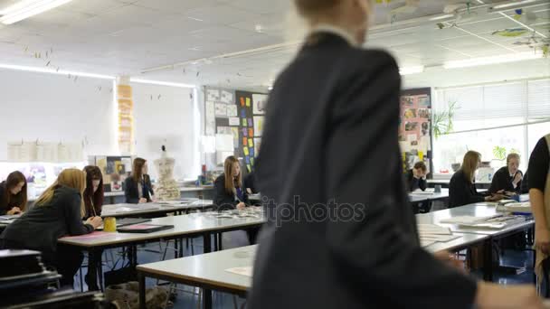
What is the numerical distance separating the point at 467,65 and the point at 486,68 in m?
0.58

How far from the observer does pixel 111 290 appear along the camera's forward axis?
154 inches

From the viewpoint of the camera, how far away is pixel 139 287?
262cm

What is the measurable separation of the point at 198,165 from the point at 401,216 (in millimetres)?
10296

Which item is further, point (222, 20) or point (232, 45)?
point (232, 45)

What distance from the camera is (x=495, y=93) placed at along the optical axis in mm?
10664

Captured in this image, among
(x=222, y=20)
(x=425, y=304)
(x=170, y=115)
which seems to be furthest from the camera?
(x=170, y=115)

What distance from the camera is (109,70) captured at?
8.81 meters

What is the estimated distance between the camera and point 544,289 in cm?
428

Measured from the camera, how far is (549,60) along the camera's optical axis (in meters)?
8.50

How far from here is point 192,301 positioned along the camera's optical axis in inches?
191

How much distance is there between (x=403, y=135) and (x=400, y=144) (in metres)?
10.9

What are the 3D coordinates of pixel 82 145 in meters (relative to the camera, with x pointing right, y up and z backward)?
(-3.15, 0.14, -8.94)

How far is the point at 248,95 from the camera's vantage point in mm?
11547

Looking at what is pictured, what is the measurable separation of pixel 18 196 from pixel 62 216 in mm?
2393

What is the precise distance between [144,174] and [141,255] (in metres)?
1.27

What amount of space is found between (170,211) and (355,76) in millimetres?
6113

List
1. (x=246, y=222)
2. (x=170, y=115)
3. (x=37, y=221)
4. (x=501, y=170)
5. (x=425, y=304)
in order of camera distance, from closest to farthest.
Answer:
(x=425, y=304) < (x=37, y=221) < (x=246, y=222) < (x=501, y=170) < (x=170, y=115)

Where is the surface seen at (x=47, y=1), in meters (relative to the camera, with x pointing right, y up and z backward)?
(-2.13, 1.44, -5.11)

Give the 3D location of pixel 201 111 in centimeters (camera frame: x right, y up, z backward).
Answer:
(-146, 85, -1084)

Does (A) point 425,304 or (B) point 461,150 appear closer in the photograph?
(A) point 425,304

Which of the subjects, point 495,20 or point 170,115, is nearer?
point 495,20

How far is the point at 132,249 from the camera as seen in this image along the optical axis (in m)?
5.68
